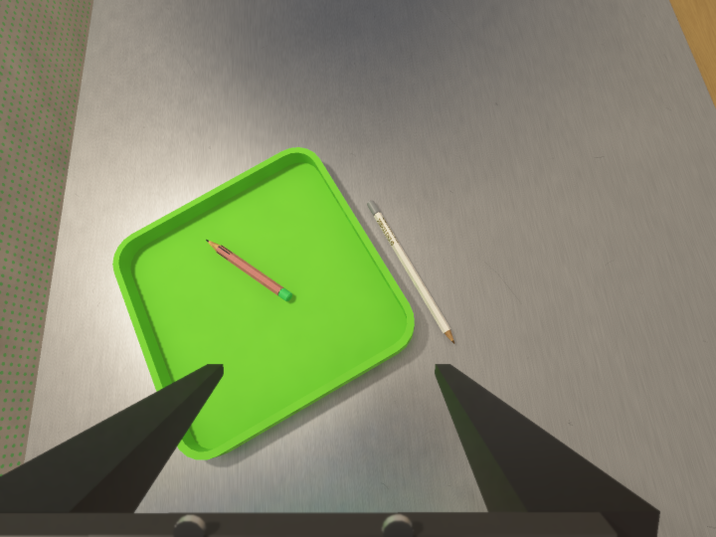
In order to align with the tray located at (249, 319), should the arm translate left or right?
A. left B. right
A.
How much more must the gripper move forward for its fingers to be level with the pencil located at (411, 270)?
A. 2.1 inches B. 1.1 inches C. 7.1 inches D. 3.9 inches
C.
lateral offset of the pencil located at (252, 271) from the gripper fingers?
A. right 3.1 inches B. left 3.1 inches
B.
The surface at (374, 455) closer than 17 inches to the fingertips?
A. Yes B. No
A.
